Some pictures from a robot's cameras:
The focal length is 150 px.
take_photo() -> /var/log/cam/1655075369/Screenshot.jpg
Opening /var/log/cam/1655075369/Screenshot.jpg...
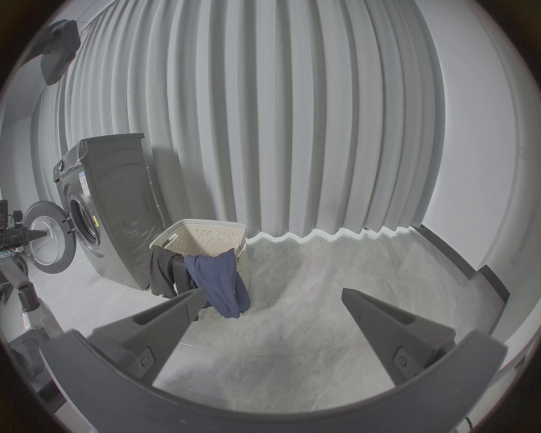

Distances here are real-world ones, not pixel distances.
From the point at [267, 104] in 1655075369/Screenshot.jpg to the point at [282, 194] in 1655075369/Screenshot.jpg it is 56.5 centimetres.
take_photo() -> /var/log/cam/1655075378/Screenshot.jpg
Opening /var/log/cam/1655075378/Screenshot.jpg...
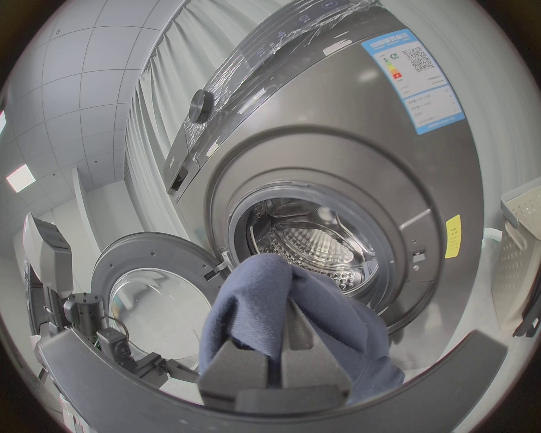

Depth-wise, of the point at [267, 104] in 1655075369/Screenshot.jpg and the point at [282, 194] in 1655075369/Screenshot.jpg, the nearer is the point at [267, 104] in 1655075369/Screenshot.jpg.
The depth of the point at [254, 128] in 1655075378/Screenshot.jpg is 17.7 centimetres.
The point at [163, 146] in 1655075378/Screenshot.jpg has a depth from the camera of 111.8 centimetres.
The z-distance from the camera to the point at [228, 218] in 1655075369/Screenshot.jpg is 104.0 centimetres.
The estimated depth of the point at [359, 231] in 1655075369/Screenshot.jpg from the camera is 108.1 centimetres.
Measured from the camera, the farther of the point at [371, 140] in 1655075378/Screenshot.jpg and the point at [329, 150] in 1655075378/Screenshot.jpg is the point at [329, 150] in 1655075378/Screenshot.jpg.
